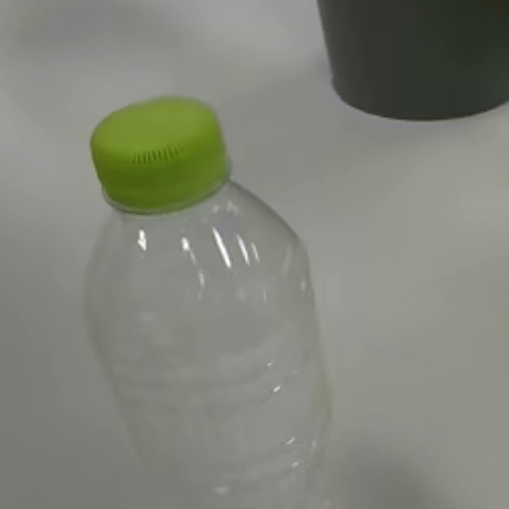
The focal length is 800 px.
Q1. For the sentence 'the bottle seen at column 220, row 380 is ___ than the lime-green cap seen at column 159, row 151', which word would give a correct statement, smaller or bigger?
(1) smaller
(2) bigger
A1. 2

Q2. Which would need a smaller patch of clear table to be put down, the lime-green cap seen at column 159, row 151 or the bottle seen at column 220, row 380?
(1) the bottle
(2) the lime-green cap
A2. 2

